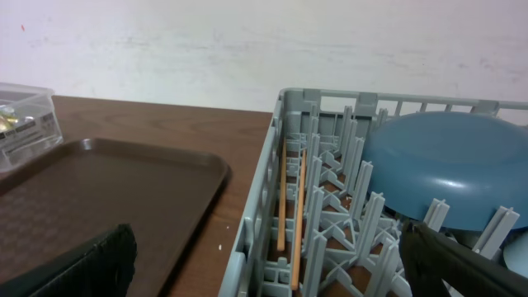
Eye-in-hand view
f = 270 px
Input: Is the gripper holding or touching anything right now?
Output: Nothing, it looks empty
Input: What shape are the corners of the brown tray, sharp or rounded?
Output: The visible corner of the tray is rounded.
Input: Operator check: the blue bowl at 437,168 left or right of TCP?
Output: right
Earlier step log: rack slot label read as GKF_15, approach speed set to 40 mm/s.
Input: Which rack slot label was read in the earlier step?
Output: The rack slot label was read as GKF_15.
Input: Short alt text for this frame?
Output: Dish rack and tray on table
